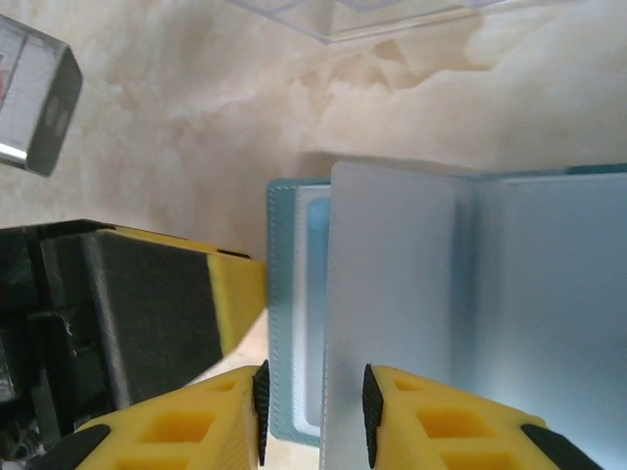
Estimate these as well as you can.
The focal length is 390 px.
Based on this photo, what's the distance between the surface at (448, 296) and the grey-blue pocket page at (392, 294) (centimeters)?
2.2 cm.
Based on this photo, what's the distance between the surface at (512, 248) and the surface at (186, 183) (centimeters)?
17.4 cm.
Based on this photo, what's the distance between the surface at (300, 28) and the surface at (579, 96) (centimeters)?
11.5 cm.
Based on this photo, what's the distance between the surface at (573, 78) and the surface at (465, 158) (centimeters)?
3.6 cm.
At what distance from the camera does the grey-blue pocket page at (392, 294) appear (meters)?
0.110 m.
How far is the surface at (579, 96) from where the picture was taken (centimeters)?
11.1 cm.
